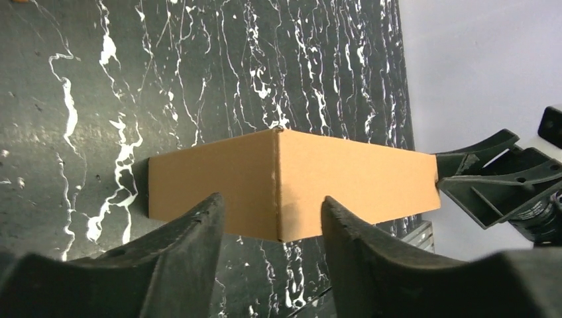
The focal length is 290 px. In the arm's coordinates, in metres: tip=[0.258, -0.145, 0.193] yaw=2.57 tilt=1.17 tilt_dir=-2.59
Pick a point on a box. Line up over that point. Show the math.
Box: pixel (274, 169)
Where the gripper would land: (265, 195)
Offset right in the image ≈ 0.002 m
Offset up in the image ≈ 0.013 m
Image right, in the arm's axes = (cos(yaw), sin(yaw)) = (cos(2.57), sin(2.57)) = (-0.841, 0.541)
Image up, in the arm's axes = (-sin(yaw), cos(yaw)) = (-0.541, -0.841)
Move = offset right * image right + offset up * image up = 0.002 * (-0.841, 0.541) + 0.013 * (-0.541, -0.841) = (-0.009, -0.010) m
Target = tip + move = (0.258, -0.145) + (-0.009, -0.010) = (0.249, -0.155) m
Distance to move = sqrt((-0.009)^2 + (-0.010)^2) = 0.013 m
Lined up before the move (within 0.02 m)? 0.013 < 0.02, so yes
